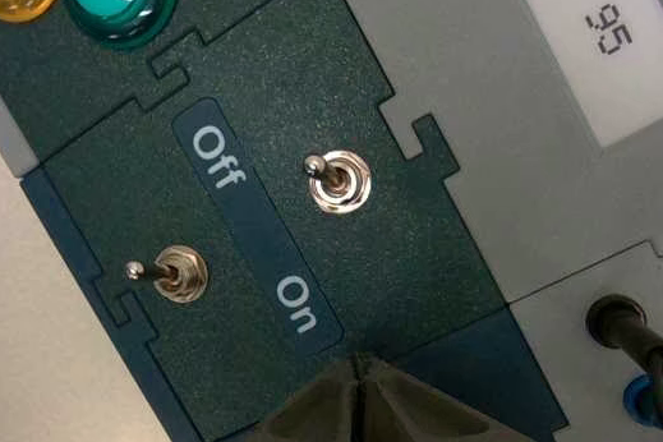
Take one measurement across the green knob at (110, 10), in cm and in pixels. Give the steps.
True span ≈ 2.8 cm
Edges: (69, 10), (173, 10)
Apparent span = 173 - 69 = 104 px
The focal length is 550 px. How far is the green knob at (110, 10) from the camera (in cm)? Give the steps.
Depth = focal length * true span / apparent span = 550 * 2.8 / 104 = 14.8 cm
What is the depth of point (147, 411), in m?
0.270
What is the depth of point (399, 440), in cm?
9.6
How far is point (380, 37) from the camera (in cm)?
13.6
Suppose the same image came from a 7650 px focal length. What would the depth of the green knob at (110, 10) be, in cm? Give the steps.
Depth = focal length * true span / apparent span = 7650 * 2.8 / 104 = 206.0 cm
